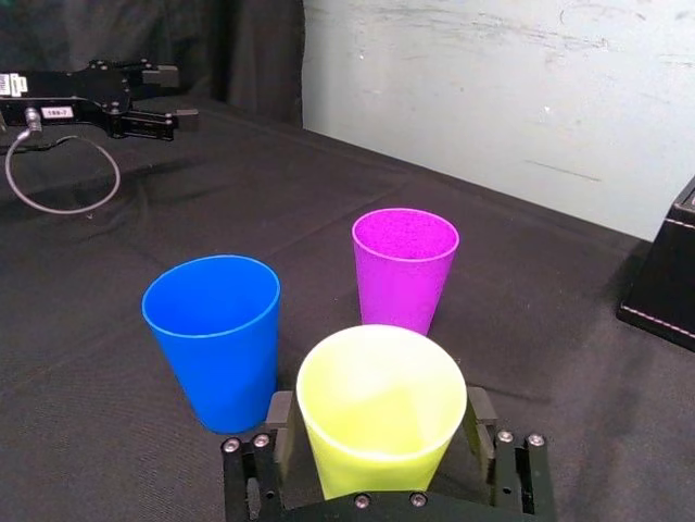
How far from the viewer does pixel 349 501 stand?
11.9 cm

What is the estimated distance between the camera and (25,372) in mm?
265

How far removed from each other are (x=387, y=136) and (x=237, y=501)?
851 mm

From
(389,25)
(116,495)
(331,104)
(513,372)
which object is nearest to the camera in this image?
(116,495)

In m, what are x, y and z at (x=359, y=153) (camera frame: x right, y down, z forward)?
(0.012, -0.158, 0.592)

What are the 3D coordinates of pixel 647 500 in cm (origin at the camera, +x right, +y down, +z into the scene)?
(14.6, 11.5, 20.9)

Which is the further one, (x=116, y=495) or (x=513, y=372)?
(x=513, y=372)

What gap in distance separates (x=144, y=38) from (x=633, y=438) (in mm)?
876

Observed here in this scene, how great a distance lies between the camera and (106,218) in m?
0.429

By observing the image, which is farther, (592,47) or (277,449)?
(592,47)

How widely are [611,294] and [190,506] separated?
336 millimetres

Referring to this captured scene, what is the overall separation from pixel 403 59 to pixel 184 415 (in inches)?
30.06

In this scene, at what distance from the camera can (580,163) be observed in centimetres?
66.1

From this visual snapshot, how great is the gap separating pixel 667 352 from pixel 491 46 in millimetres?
572

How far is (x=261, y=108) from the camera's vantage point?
0.927m

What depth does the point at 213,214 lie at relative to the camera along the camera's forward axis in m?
0.440

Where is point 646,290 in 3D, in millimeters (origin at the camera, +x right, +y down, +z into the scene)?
(207, 16, 298)

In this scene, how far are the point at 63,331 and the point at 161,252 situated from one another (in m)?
0.106

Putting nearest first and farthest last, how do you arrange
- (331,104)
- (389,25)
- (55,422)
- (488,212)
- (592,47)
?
(55,422)
(488,212)
(592,47)
(389,25)
(331,104)

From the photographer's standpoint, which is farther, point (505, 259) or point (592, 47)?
point (592, 47)

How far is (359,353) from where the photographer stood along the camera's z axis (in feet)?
0.579

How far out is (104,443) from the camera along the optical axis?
0.227m

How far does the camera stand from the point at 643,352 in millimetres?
293
